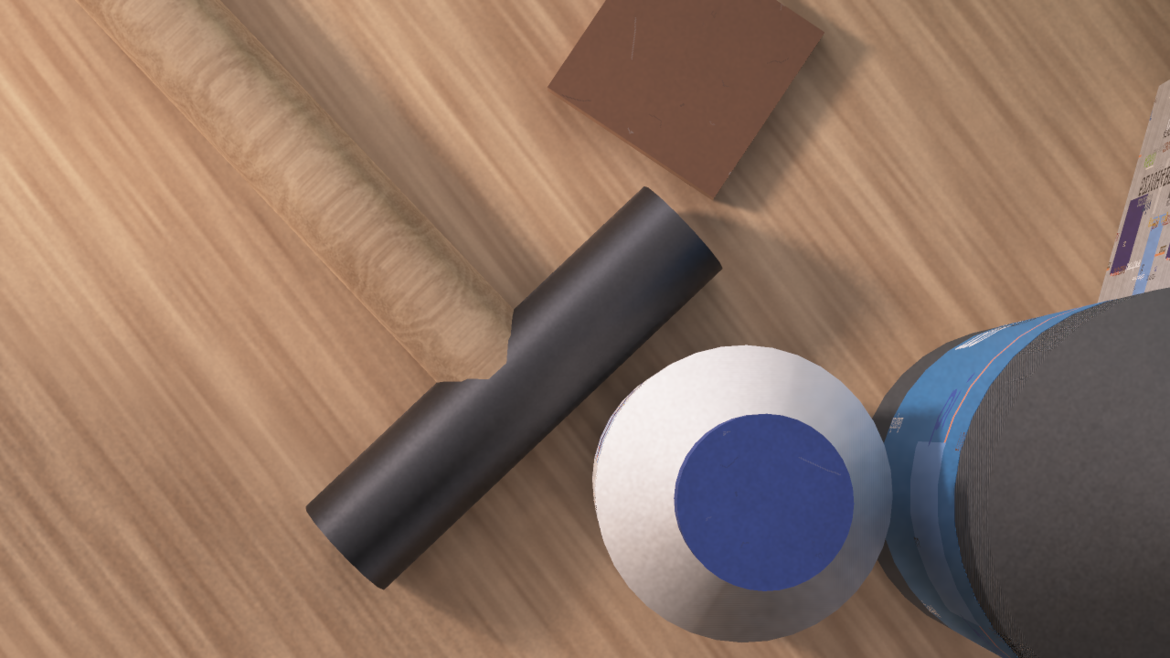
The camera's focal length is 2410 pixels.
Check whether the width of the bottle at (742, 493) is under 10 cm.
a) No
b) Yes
b) Yes
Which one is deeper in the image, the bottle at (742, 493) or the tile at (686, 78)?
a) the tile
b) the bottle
a) the tile
